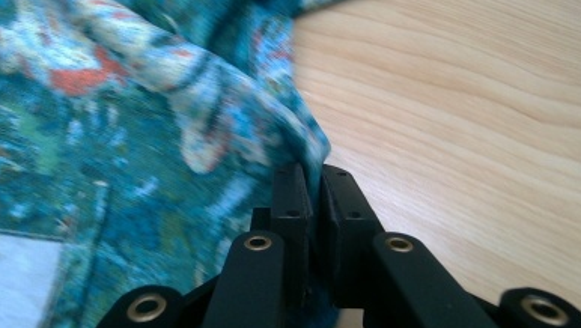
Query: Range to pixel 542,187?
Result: 5.2 in
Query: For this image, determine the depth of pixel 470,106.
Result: 5.7 in
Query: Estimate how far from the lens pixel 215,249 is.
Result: 3.5 in
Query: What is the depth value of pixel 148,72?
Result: 4.6 in
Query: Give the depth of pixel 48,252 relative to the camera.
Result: 3.3 in
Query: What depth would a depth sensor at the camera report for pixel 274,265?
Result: 2.4 in
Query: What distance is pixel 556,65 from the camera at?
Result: 6.4 in
